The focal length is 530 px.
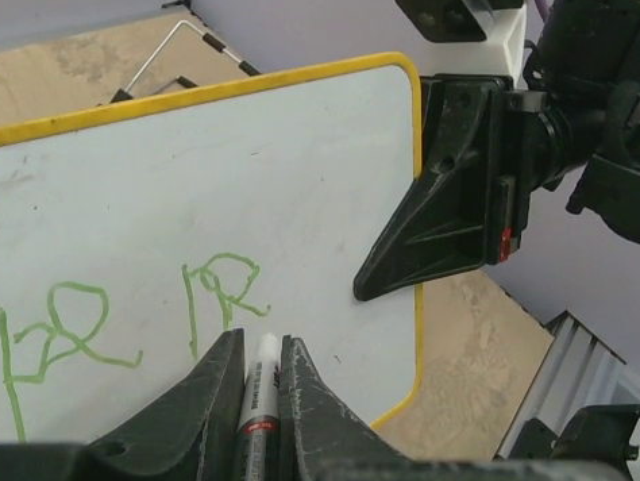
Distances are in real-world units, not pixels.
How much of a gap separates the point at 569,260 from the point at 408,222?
0.495m

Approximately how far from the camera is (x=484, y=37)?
11.07 inches

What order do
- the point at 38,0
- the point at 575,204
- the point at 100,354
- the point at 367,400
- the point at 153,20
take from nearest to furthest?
the point at 100,354 < the point at 367,400 < the point at 575,204 < the point at 38,0 < the point at 153,20

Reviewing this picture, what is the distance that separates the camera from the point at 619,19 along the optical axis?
294mm

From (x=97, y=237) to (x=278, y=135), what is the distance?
0.086 metres

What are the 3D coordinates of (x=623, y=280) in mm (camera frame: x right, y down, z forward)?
(370, 49, 657)

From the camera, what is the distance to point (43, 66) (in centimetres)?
61.0

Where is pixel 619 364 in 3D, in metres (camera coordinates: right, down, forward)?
(0.393, 0.163, 0.702)

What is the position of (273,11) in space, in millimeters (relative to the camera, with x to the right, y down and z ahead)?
(-69, -335, 778)

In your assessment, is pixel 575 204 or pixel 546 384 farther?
pixel 546 384

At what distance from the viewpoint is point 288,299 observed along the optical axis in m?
0.245

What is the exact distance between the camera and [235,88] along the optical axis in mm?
208

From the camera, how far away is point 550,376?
640 millimetres

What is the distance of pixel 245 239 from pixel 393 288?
97 millimetres

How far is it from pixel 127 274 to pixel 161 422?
118 mm

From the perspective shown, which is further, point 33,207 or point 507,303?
point 507,303

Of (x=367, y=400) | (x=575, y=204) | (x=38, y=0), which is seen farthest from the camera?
(x=38, y=0)

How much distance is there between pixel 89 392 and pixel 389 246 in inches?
6.15

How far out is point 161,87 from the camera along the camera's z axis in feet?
2.176

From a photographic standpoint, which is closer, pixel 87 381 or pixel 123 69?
pixel 87 381

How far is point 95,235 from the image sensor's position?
0.590ft

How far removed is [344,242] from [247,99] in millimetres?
86

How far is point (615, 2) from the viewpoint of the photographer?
29.2 cm
